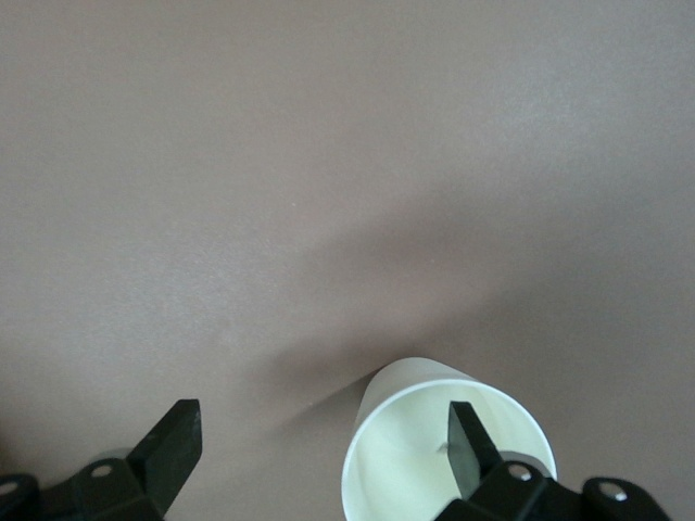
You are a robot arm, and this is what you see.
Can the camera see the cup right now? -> Yes.
